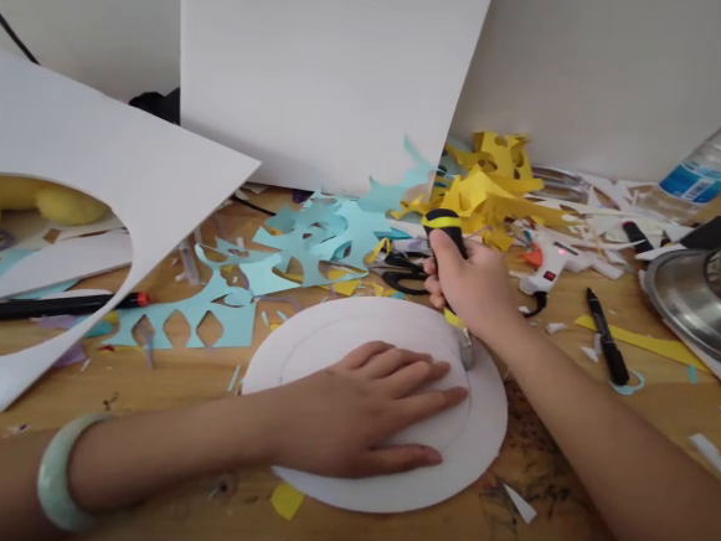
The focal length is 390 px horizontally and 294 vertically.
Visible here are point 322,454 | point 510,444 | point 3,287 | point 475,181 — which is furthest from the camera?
point 475,181

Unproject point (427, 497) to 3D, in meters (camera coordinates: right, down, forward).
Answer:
(0.041, 0.178, 0.248)

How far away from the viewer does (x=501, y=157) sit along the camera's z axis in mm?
458

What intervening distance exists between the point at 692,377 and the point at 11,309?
21.74 inches

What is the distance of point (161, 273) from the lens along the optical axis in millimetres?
355

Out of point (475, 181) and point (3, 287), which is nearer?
point (3, 287)

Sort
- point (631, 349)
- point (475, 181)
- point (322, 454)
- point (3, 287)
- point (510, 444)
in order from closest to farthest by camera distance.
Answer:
point (322, 454) < point (510, 444) < point (3, 287) < point (631, 349) < point (475, 181)

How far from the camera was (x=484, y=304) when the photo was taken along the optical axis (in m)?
0.279

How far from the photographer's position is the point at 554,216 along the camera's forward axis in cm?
47.0

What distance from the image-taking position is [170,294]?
0.340m

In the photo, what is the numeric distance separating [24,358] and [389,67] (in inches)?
16.91

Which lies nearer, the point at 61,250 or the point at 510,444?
the point at 510,444

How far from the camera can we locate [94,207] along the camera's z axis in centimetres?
38.5

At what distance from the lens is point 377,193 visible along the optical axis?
1.308 feet

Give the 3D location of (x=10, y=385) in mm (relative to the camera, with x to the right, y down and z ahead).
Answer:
(-218, 94, 266)

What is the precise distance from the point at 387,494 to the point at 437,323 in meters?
0.156

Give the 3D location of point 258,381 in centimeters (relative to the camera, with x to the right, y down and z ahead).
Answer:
(-7.0, 10.2, 29.0)

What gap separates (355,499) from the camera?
24.4cm

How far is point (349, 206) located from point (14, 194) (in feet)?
0.945

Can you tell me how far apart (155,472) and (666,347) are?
0.408 meters

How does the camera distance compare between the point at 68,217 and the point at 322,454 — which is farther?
the point at 68,217

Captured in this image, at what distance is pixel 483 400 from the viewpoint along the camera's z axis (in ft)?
0.969

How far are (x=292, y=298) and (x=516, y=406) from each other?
0.688ft
